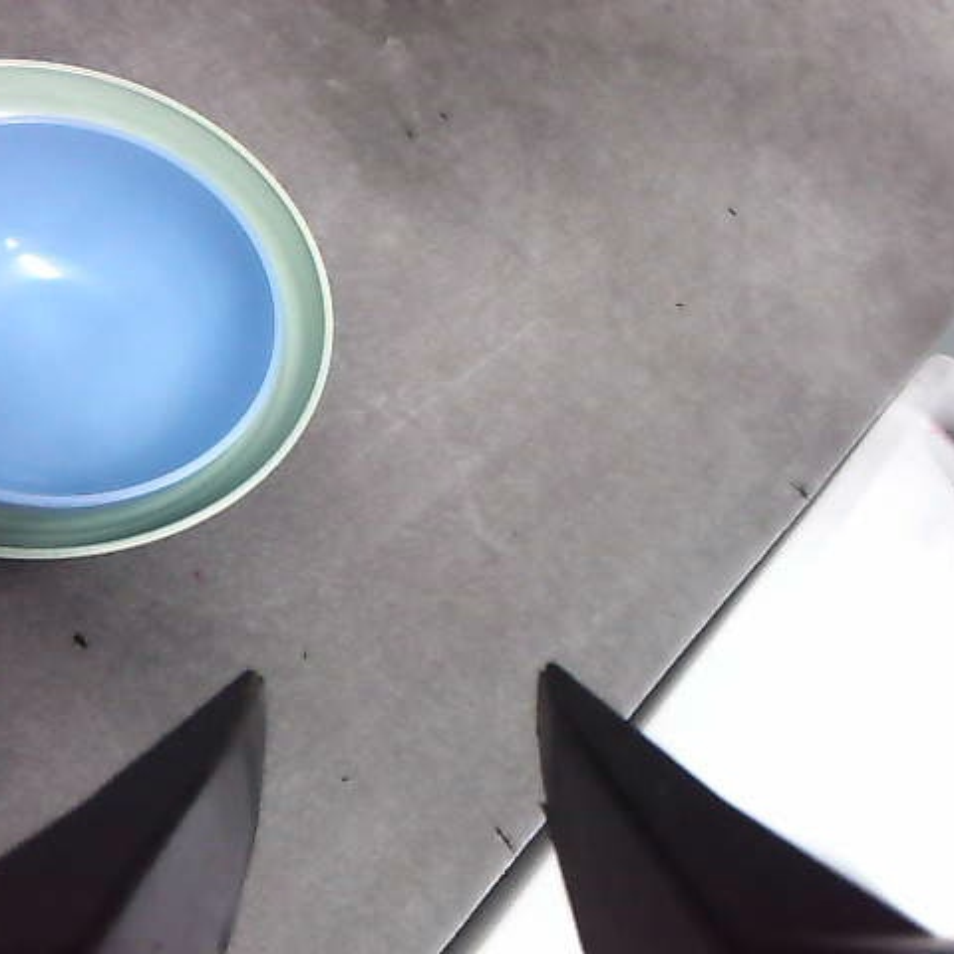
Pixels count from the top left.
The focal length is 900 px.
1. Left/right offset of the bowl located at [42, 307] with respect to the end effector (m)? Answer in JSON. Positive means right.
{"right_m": -0.132}
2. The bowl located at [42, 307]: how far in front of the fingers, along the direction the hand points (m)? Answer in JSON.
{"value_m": 0.225}
